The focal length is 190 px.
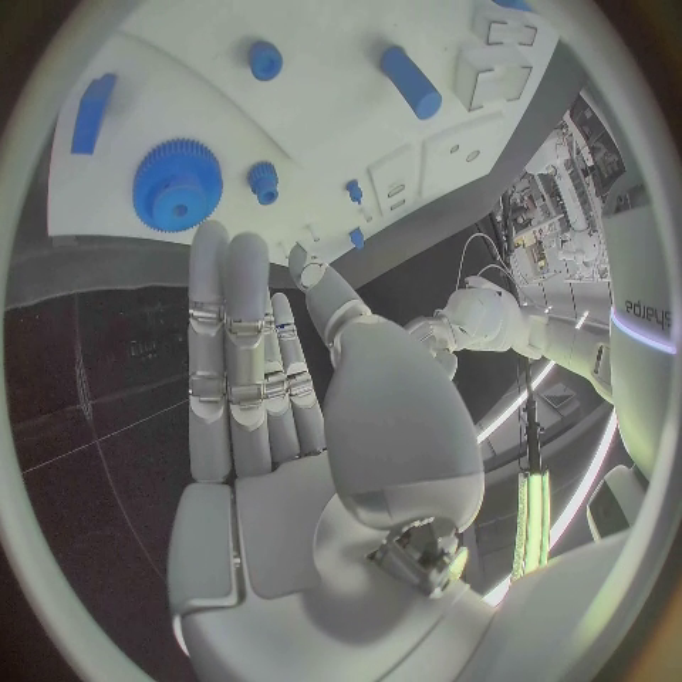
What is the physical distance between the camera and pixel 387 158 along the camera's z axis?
0.519 feet

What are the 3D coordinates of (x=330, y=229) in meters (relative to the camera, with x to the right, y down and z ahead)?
(-0.008, -0.127, 0.258)

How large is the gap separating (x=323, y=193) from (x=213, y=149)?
0.12 metres

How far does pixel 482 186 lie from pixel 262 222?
0.43m

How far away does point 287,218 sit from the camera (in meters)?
0.19

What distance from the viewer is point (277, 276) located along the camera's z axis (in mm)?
322

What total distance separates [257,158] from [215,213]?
0.06m

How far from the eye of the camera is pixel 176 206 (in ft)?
0.27

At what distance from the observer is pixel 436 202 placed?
0.30m

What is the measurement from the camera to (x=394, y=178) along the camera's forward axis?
0.614 ft

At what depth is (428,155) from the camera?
6.33 inches

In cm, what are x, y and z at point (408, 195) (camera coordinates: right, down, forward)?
(10.5, -16.6, 23.5)

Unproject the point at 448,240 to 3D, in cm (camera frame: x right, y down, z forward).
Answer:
(44.7, -31.4, 64.7)

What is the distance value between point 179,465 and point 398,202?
2.572 feet

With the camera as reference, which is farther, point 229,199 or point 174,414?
point 174,414

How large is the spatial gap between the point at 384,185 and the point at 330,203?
67 mm

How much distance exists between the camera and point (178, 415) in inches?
19.66

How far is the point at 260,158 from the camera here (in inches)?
4.27

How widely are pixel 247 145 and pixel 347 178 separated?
110mm

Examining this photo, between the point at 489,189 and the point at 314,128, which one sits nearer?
the point at 314,128

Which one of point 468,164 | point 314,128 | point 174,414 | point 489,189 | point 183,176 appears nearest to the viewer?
point 183,176

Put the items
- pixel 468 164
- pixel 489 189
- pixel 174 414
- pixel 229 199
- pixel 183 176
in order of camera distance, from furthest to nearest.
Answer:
pixel 174 414 → pixel 489 189 → pixel 468 164 → pixel 229 199 → pixel 183 176

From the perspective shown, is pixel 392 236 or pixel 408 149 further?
pixel 392 236
